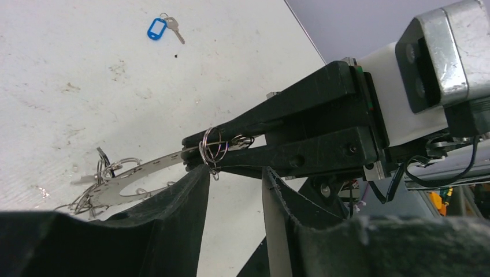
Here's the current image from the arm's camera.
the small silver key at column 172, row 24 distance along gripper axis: 14.1 inches.
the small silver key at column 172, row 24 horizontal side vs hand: Left.
